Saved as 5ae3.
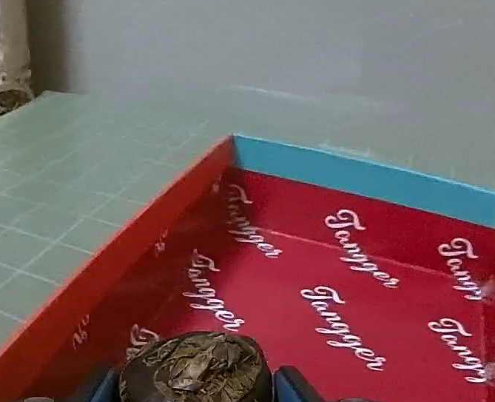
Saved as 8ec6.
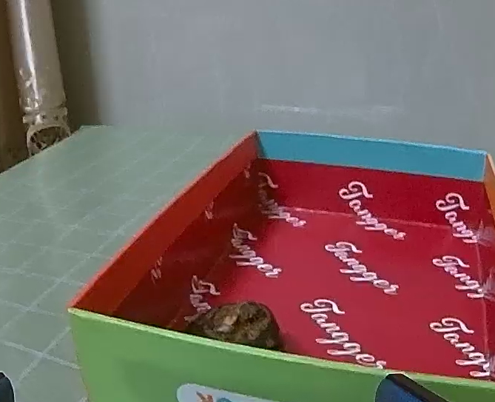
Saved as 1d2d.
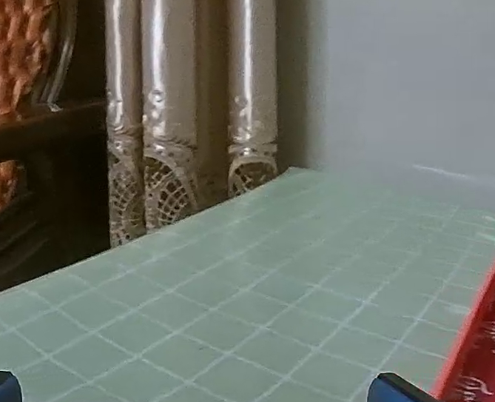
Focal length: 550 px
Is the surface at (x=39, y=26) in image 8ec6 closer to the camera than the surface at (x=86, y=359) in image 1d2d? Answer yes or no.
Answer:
No
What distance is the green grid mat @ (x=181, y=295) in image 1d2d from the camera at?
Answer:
Around 35.4 centimetres
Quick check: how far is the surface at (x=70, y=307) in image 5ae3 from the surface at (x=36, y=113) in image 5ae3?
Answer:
Around 38.5 centimetres
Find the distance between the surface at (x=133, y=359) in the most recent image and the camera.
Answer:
Around 28.3 centimetres
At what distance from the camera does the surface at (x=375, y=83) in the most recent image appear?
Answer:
Around 64.9 centimetres
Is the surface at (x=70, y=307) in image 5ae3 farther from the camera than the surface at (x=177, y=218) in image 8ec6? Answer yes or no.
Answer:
No
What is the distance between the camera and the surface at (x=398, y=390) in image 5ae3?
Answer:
Around 22.6 centimetres
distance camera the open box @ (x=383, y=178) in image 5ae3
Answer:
Around 30.4 centimetres
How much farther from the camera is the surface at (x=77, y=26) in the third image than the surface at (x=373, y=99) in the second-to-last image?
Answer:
12.0 centimetres
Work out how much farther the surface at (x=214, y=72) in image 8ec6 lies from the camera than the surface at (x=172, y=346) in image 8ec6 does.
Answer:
Around 48.0 centimetres
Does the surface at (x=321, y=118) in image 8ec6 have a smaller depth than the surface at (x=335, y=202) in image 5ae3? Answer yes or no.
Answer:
No
